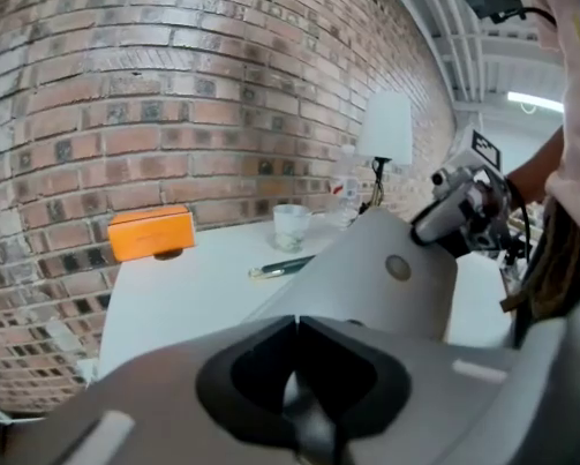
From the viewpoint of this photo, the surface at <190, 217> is 309 millimeters away.
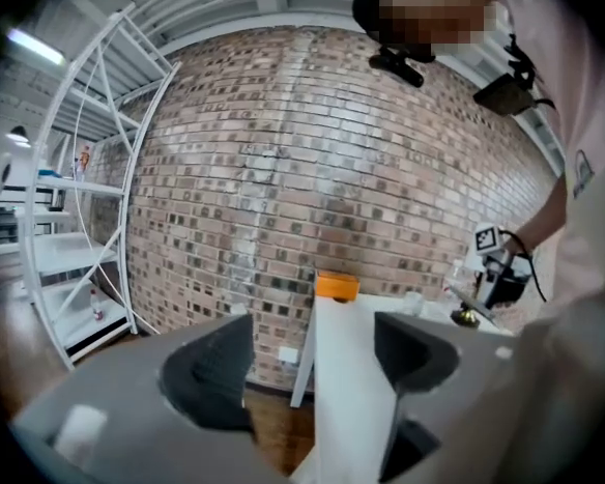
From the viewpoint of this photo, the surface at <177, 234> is 662 millimeters away.
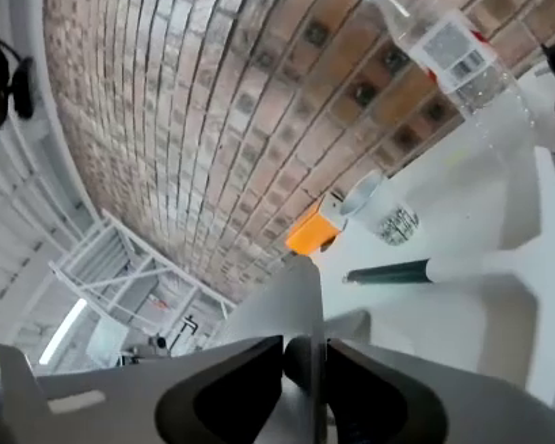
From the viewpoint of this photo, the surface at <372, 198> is 204 millimeters away.
